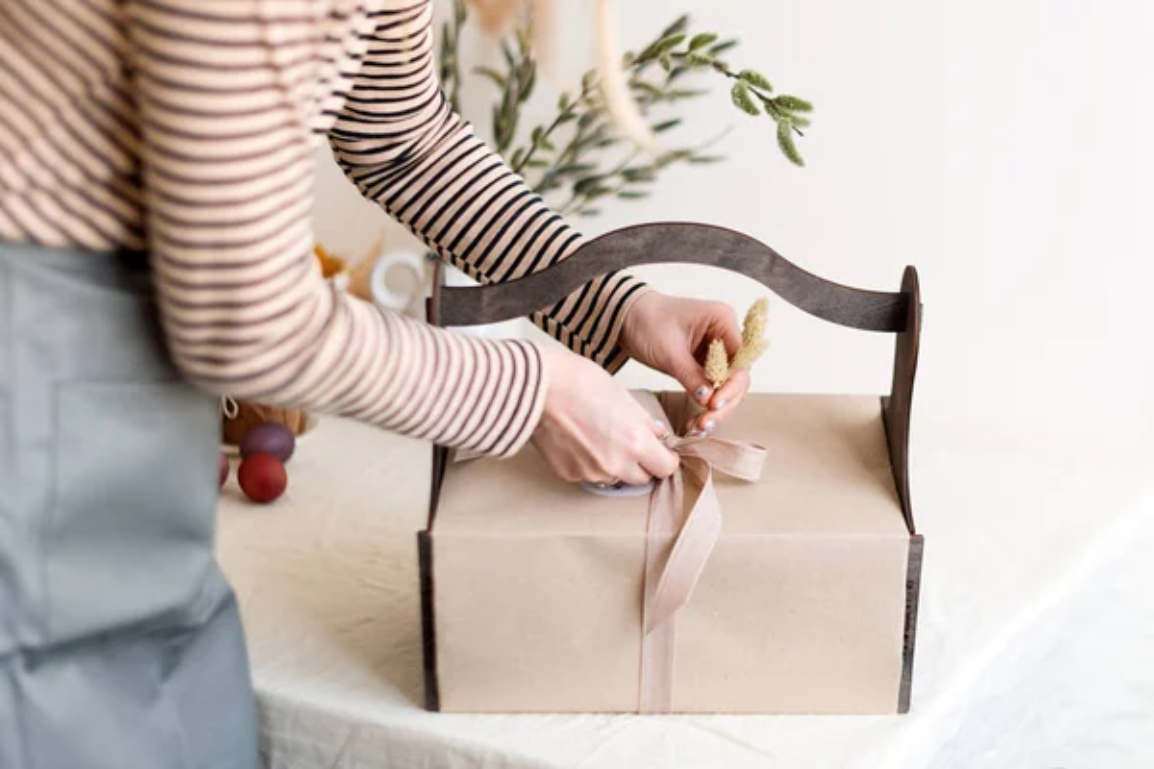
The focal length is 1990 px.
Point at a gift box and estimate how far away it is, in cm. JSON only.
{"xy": [695, 545], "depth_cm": 127.7}
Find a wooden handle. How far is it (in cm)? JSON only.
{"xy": [724, 258], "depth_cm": 131.2}
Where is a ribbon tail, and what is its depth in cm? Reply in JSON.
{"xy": [687, 556], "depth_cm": 127.5}
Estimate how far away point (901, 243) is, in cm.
189.9
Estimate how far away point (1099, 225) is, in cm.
181.5
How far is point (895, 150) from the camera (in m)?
1.873
